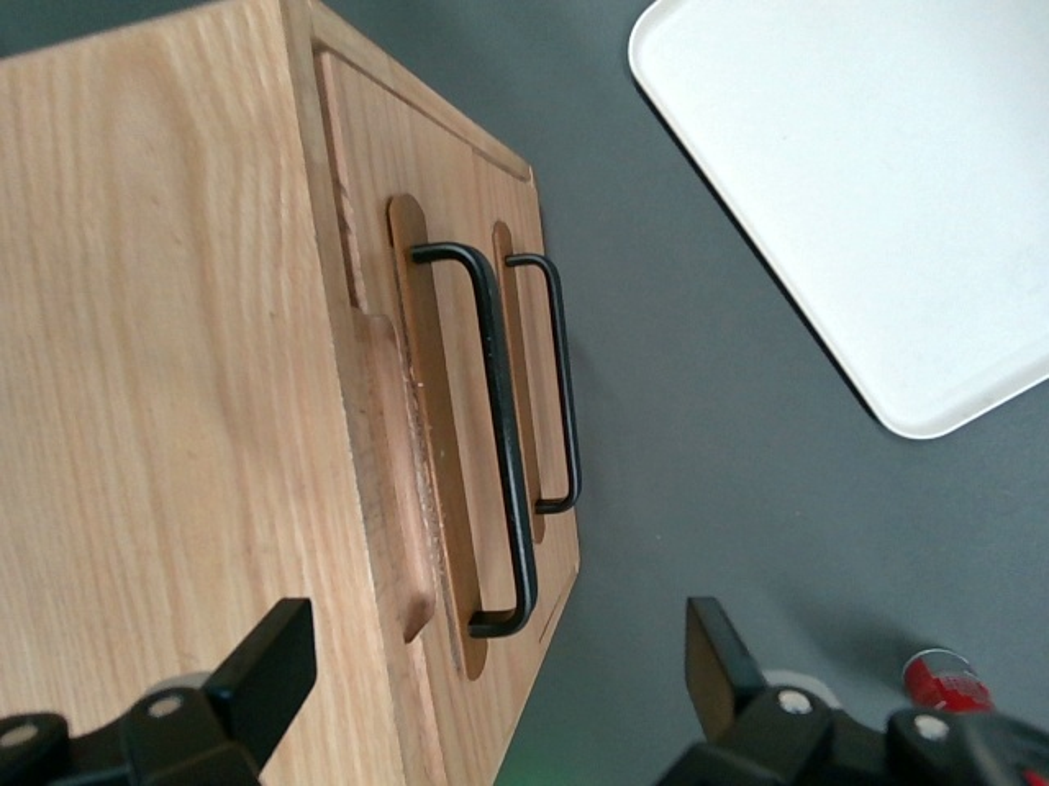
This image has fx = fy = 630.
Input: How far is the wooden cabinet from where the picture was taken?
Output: 215 millimetres
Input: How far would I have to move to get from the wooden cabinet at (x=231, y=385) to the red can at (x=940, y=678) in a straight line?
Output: 525 millimetres
